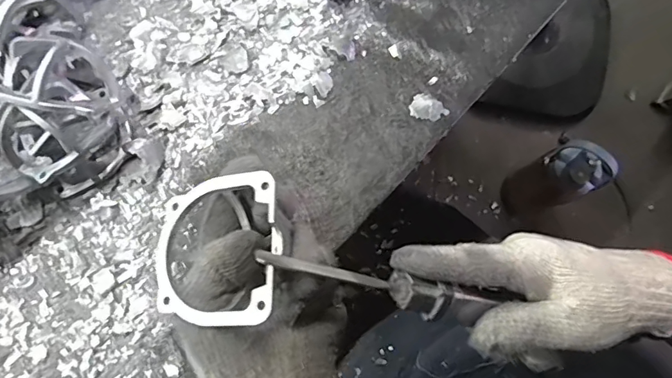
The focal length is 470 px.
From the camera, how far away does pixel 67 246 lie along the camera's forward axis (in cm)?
39.3

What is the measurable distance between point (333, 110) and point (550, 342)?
242mm

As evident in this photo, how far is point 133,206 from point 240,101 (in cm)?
12.6

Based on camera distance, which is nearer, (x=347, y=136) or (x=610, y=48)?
(x=347, y=136)

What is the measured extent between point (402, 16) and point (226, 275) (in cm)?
28.1

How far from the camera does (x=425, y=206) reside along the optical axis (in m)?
0.699

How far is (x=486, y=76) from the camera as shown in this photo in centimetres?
41.6

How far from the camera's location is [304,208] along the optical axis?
394 millimetres

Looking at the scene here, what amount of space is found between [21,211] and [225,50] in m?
0.222

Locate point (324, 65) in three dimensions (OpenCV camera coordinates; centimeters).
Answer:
(-1.0, -10.8, 41.6)

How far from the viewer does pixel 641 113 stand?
1328 millimetres

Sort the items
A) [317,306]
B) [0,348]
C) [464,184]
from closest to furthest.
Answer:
[317,306] < [0,348] < [464,184]

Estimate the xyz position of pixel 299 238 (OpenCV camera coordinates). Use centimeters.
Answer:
(-2.3, 3.1, 29.4)

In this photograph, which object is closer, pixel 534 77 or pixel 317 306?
pixel 317 306

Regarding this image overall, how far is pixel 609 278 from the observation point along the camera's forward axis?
0.302 metres

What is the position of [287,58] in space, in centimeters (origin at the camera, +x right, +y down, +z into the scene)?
(-4.3, -11.6, 41.8)

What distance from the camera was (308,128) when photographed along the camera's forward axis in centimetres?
40.8

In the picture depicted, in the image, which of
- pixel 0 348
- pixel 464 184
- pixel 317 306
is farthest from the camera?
pixel 464 184

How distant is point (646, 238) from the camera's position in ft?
4.263

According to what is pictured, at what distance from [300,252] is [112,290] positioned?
198 mm

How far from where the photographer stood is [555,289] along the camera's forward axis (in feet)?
0.995

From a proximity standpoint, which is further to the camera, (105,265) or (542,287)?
(105,265)

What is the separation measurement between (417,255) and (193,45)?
27.7 centimetres
